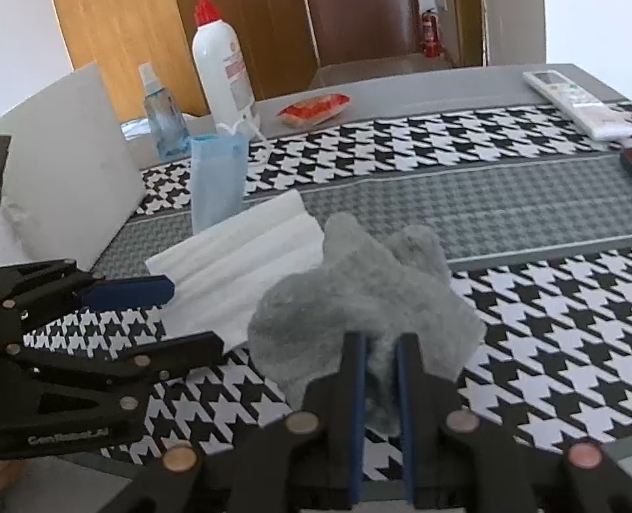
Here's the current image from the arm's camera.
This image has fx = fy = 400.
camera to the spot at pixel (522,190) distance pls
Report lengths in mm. 259 millimetres.
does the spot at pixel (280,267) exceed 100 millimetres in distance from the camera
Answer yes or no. Yes.
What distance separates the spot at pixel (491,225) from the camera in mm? 239 millimetres.
